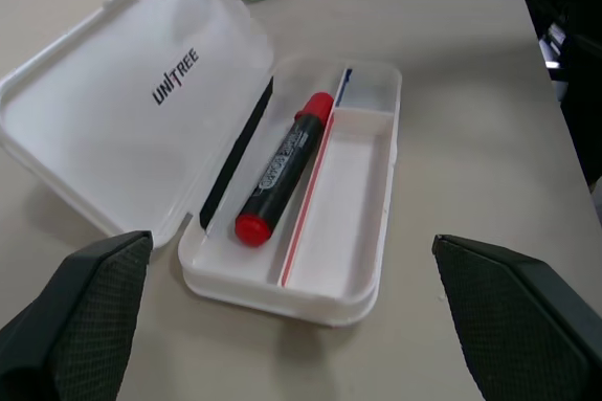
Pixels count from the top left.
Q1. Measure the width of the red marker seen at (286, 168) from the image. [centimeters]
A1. 1.8 cm

